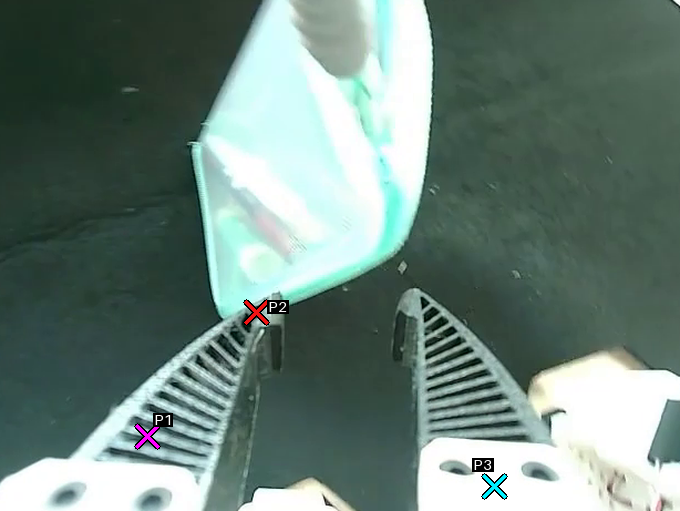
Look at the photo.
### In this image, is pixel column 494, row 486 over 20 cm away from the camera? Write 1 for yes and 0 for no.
0

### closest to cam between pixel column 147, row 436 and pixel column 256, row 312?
Pixel column 147, row 436.

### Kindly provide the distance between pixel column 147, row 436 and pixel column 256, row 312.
5.0 cm.

